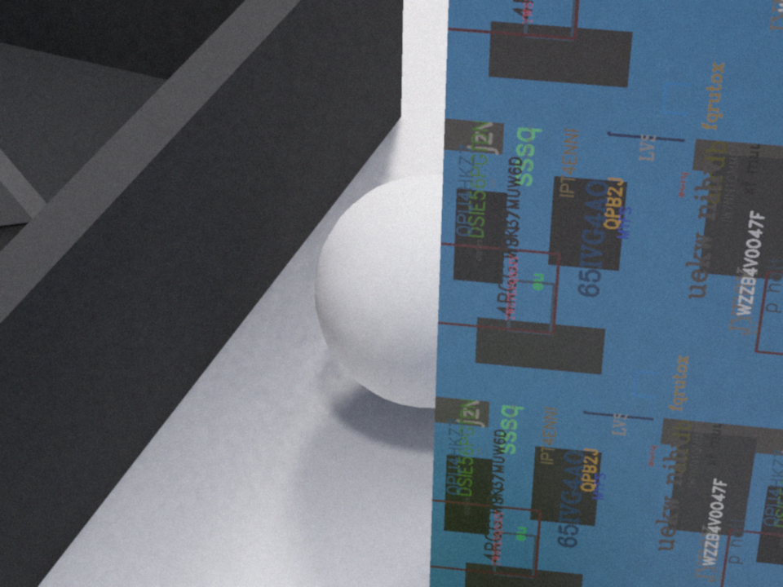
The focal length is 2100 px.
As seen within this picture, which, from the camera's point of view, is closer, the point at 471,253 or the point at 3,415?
the point at 471,253

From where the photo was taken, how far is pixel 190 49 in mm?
632

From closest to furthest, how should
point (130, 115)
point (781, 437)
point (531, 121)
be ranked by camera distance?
1. point (531, 121)
2. point (781, 437)
3. point (130, 115)

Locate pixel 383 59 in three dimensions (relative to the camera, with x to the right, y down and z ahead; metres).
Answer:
(-0.002, -0.067, 0.605)

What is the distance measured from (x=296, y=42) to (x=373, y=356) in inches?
3.66

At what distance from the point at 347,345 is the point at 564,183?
163 millimetres

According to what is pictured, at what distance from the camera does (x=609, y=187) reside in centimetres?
34.1

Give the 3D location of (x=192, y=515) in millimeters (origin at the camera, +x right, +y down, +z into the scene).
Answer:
(-46, 52, 488)

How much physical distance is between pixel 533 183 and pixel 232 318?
21.0 centimetres

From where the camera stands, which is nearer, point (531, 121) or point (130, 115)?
point (531, 121)

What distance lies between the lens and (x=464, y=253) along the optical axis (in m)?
0.352

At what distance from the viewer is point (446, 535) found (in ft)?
1.280

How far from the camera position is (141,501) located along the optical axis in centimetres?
49.1

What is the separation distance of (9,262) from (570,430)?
0.134 metres

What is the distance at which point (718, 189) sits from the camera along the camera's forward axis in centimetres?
33.8

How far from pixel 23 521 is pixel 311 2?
0.534 ft

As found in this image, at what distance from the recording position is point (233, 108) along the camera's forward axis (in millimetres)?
509

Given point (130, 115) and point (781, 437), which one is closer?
point (781, 437)

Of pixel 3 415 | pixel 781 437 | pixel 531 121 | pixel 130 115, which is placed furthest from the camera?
pixel 130 115

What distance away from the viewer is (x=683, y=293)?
13.82 inches

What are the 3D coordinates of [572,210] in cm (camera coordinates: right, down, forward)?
(3.0, -1.4, 34.4)

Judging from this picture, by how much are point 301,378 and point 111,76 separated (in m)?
0.157

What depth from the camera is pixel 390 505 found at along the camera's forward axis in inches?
19.34
